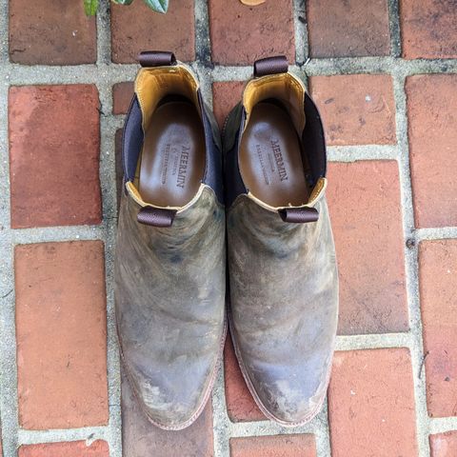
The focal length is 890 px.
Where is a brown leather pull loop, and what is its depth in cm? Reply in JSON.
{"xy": [299, 214], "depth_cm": 77.4}
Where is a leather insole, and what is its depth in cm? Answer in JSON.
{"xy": [172, 155], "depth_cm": 88.6}
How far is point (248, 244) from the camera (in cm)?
84.2
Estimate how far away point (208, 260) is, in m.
0.847
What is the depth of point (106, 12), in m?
0.936
